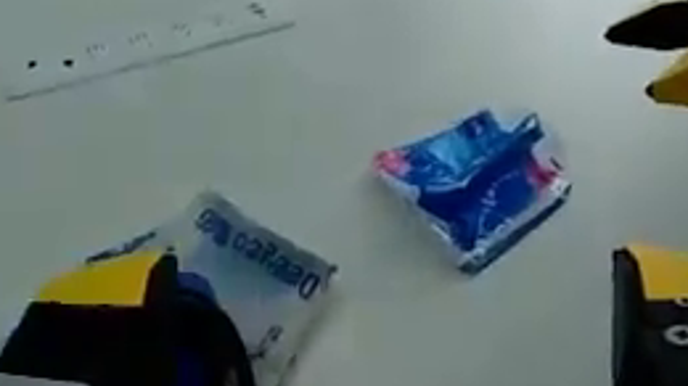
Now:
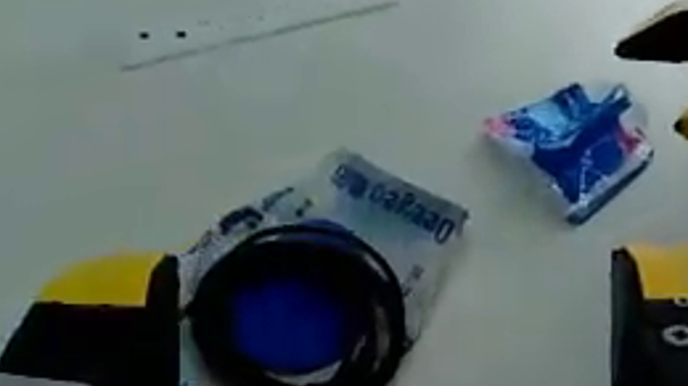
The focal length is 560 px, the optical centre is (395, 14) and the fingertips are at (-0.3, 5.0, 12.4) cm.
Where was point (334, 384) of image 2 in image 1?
out of view
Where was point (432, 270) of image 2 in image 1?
[293, 330]
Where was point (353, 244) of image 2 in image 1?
[202, 302]
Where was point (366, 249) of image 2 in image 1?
[215, 308]
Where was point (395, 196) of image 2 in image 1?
[258, 246]
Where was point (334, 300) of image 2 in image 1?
[192, 354]
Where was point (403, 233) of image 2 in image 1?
[263, 288]
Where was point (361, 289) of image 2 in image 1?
[213, 347]
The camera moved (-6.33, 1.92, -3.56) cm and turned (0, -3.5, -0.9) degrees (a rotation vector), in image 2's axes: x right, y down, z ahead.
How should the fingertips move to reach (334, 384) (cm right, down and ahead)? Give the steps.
Same point in image 1: out of view, so can't triangulate
Estimated depth ≈ 22.8 cm
Right of the camera ≈ -2.9 cm
Down from the camera ≈ 18.1 cm
From the fingertips = (right, down, depth) - fingertips = (-2.9, 18.1, 22.8) - (-0.3, 5.0, 12.4) = (-2.6, 13.1, 10.4) cm
Between the fingers? no
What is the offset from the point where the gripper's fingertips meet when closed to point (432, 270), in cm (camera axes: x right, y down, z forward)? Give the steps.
Same point in image 1: (293, 330)
Lens distortion: too large to triangulate
Estimated depth ≈ 30.5 cm
Right of the camera ≈ 2.2 cm
Down from the camera ≈ 15.2 cm
From the fingertips = (right, down, depth) - fingertips = (2.2, 15.2, 30.5) - (-0.3, 5.0, 12.4) = (2.5, 10.2, 18.1) cm
Between the fingers? no
